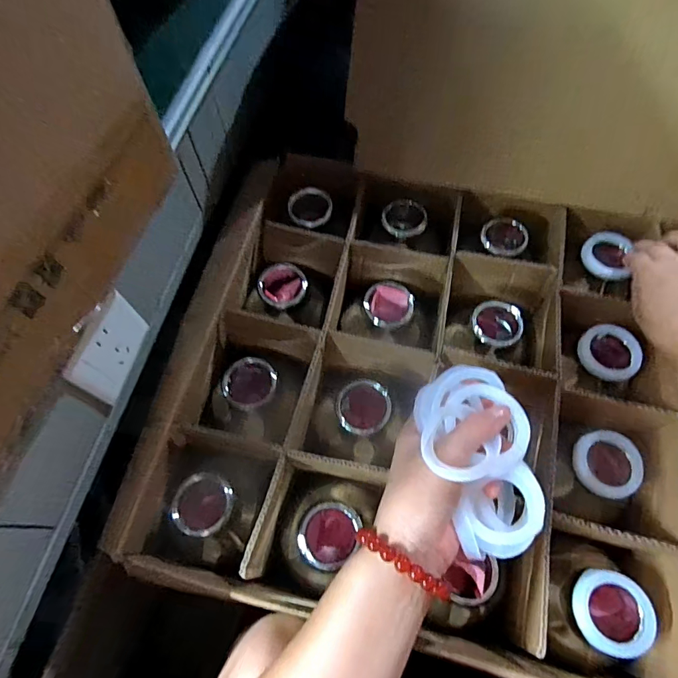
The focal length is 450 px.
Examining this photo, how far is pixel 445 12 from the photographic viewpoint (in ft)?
1.46

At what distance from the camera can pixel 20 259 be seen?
222mm

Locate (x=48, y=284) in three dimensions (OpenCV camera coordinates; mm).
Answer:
(-161, -30, 247)

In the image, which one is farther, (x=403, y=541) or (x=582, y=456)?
(x=582, y=456)

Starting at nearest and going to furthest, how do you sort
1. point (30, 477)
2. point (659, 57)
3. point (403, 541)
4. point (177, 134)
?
1. point (403, 541)
2. point (30, 477)
3. point (177, 134)
4. point (659, 57)

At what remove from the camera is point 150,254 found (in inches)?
17.02

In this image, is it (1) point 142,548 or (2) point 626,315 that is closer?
(1) point 142,548

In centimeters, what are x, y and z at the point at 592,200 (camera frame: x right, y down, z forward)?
(28.5, -15.7, 50.4)

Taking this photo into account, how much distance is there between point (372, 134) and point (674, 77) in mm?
299

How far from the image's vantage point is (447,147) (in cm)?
51.3

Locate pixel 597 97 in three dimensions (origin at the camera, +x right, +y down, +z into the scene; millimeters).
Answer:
(267, -249, 463)

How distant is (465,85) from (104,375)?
1.525 ft

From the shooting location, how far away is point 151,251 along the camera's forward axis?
434 millimetres

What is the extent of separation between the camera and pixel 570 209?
51.3cm

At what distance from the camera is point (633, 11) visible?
1.365 ft

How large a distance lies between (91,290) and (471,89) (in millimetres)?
431

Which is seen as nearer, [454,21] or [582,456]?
[582,456]

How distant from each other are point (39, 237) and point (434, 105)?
42.1 cm

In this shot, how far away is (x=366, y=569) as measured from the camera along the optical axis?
268 millimetres

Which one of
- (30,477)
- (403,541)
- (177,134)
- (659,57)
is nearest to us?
(403,541)

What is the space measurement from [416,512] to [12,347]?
244 millimetres

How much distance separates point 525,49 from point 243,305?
400 mm

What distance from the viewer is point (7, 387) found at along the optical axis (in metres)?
0.24
